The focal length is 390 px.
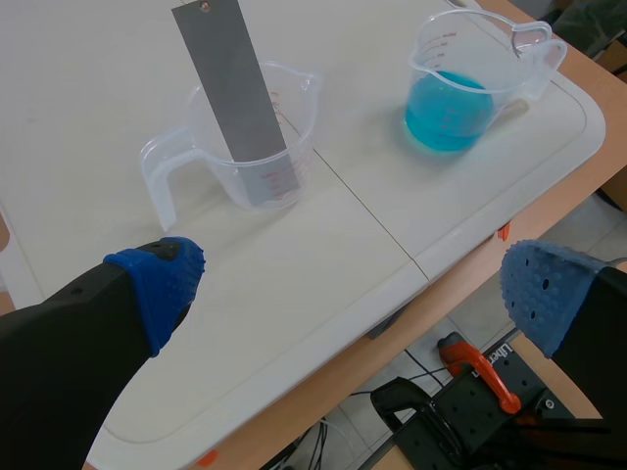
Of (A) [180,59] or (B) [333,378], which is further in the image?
(B) [333,378]

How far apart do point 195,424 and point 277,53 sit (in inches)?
13.95

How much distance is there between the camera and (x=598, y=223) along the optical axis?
1436 millimetres

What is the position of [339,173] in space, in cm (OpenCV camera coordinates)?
(2.0, -6.1, 34.4)

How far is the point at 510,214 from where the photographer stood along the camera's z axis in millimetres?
332

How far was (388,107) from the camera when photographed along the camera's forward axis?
0.376 meters

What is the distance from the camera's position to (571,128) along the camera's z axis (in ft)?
1.217

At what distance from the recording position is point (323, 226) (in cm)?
32.2

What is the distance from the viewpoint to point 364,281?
30.4 cm

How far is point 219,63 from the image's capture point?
26.2 centimetres

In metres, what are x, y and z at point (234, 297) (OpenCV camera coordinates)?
(-0.063, 0.042, 0.296)

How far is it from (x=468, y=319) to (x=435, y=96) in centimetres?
111.7

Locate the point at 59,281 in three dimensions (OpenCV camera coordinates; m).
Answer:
(-0.198, 0.030, 0.293)

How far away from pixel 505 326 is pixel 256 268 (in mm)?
1209

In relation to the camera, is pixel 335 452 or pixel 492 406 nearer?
pixel 492 406

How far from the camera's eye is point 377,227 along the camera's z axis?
0.323 m

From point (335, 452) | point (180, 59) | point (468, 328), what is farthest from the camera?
point (468, 328)

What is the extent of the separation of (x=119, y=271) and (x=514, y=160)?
364mm

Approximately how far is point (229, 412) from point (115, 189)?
21.1 centimetres

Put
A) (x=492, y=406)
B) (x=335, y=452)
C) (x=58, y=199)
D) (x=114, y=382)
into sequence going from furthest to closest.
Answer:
(x=335, y=452)
(x=492, y=406)
(x=58, y=199)
(x=114, y=382)

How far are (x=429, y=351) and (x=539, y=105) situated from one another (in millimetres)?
908

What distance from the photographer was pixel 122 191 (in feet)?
1.086

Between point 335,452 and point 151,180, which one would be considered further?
point 335,452
